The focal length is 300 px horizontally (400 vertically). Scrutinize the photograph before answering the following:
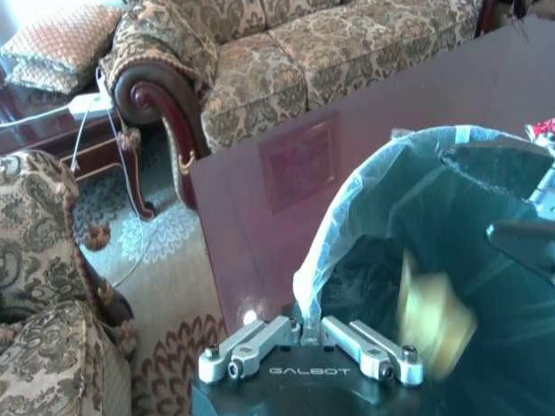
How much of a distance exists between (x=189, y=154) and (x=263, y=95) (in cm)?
39.1

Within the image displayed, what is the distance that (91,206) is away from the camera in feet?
5.478

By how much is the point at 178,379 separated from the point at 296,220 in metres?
0.704

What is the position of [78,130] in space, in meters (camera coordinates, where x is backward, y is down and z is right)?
(-1.273, -0.246, -0.842)

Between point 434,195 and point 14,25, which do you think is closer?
point 434,195

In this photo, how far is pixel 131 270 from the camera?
1419 mm

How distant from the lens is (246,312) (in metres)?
0.637

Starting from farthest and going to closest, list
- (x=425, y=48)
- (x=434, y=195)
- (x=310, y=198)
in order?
1. (x=425, y=48)
2. (x=310, y=198)
3. (x=434, y=195)

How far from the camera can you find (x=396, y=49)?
4.877 ft

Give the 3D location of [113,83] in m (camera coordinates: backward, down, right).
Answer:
(-1.190, -0.370, -0.648)

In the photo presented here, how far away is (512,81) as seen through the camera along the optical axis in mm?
995

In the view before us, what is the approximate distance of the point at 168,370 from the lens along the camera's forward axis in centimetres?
112.8

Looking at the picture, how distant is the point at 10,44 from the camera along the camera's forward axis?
4.685 feet

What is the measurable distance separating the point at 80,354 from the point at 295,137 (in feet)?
2.490

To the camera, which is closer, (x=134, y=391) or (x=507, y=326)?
(x=507, y=326)

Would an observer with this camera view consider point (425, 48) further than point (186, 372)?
Yes

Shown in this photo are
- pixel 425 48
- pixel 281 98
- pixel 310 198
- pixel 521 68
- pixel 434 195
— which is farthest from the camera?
pixel 425 48

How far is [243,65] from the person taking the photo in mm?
1496

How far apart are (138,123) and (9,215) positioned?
22.93 inches

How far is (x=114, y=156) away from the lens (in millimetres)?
1354

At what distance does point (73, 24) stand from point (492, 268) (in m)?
1.820

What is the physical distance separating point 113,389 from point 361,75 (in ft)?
4.684

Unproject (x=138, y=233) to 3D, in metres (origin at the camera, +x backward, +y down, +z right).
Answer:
(-1.534, 0.100, -0.715)
